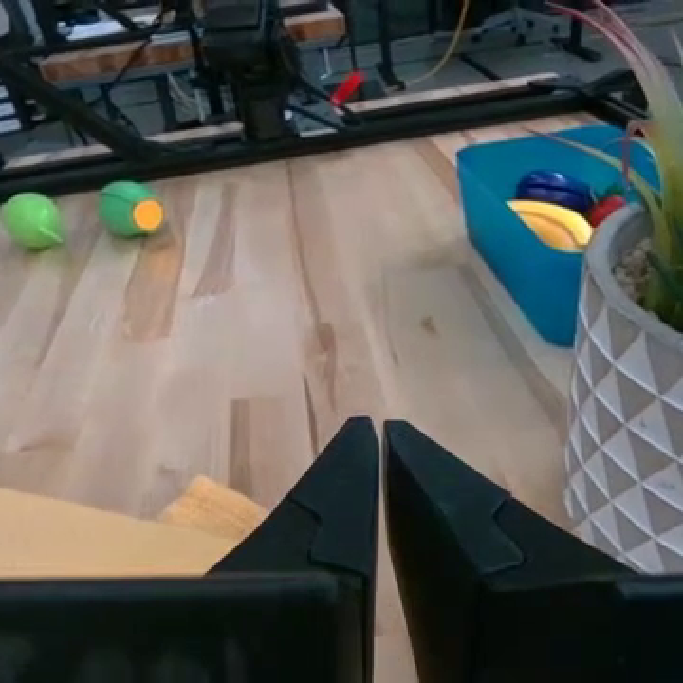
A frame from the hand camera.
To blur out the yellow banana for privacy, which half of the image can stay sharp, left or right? left
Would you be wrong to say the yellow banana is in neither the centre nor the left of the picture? no
